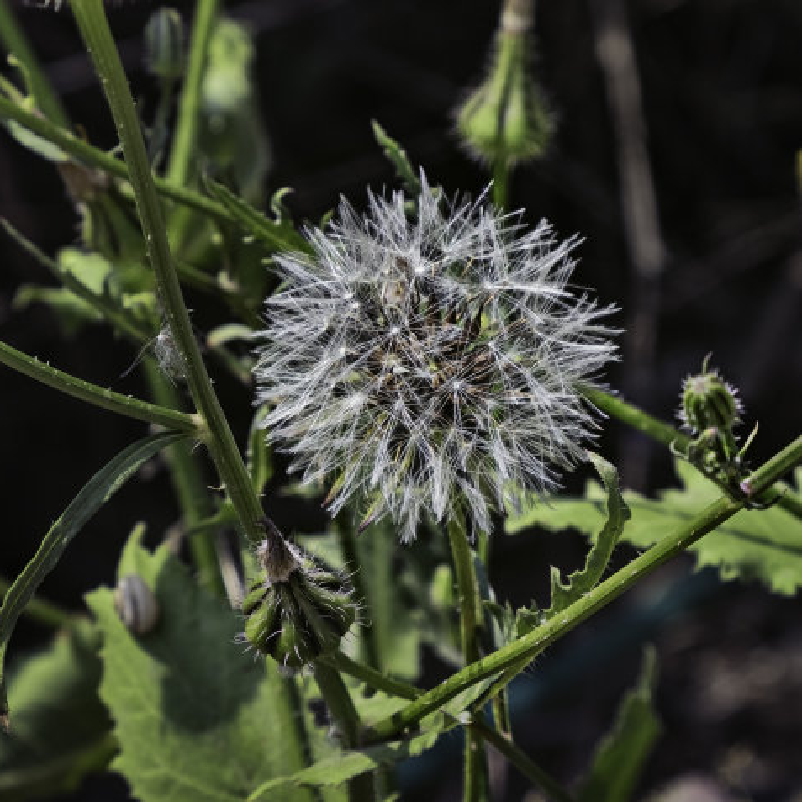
(1) Quick check: the dandelion seed seen at (431, 358) wider than 2 centimetres?
Solution: yes
